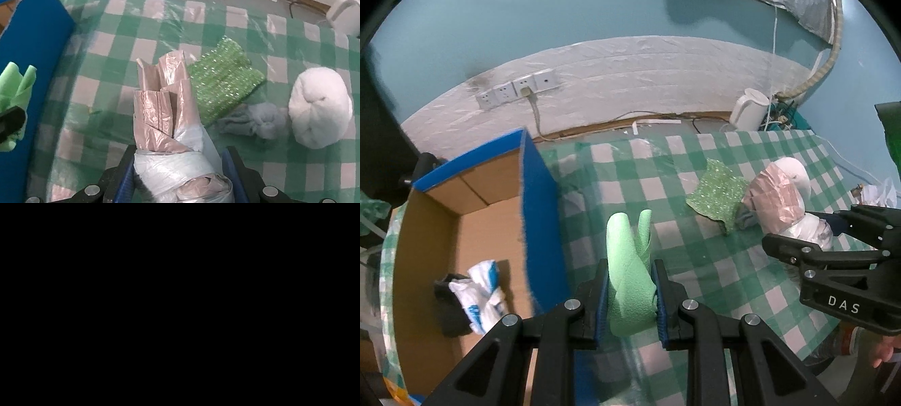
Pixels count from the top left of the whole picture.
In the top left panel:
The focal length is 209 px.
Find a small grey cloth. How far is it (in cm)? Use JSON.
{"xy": [253, 122], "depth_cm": 21.3}
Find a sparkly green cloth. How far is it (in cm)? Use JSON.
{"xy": [223, 82], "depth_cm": 23.8}
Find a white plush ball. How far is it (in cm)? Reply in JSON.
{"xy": [319, 108], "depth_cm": 17.5}
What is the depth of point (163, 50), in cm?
26.4
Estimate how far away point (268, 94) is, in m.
0.245
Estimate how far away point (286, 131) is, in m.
0.231
